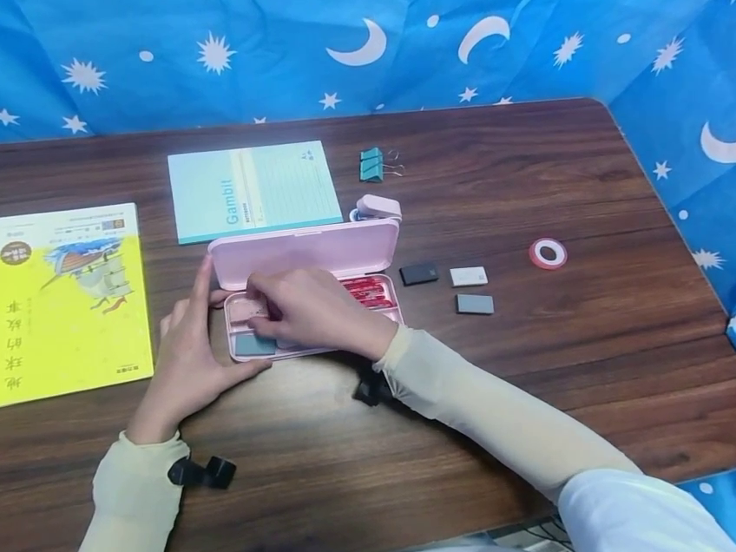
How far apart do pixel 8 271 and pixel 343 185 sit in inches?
16.55

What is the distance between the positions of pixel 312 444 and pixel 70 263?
0.36 m

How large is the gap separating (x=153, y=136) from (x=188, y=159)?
9.2 cm

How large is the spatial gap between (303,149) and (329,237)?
8.05 inches

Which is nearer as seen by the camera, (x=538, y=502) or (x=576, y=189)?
(x=538, y=502)

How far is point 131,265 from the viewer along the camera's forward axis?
0.47 metres

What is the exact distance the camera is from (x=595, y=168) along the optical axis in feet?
2.16

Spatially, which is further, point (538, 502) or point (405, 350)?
point (538, 502)

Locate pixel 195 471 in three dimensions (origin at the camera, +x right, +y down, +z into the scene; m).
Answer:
(-0.161, 0.203, 0.375)

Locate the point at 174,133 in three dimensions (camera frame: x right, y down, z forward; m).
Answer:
(-0.276, -0.226, 0.570)

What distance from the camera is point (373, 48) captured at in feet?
1.64

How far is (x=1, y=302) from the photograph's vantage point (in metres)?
0.43

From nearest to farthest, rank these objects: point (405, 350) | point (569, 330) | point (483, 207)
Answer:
point (405, 350) → point (569, 330) → point (483, 207)

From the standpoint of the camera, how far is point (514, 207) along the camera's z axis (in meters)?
0.60

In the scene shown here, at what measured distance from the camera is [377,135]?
0.61 m

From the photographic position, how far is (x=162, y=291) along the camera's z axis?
1.558 ft

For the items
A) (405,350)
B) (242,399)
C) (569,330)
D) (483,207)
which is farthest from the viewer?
(483,207)

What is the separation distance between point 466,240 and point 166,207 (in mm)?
390

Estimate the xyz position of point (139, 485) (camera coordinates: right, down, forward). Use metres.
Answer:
(-0.197, 0.202, 0.344)

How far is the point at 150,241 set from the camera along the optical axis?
1.603ft

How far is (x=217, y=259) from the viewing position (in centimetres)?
42.4

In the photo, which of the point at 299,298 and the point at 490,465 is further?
the point at 490,465

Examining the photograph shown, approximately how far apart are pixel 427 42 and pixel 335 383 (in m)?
0.47
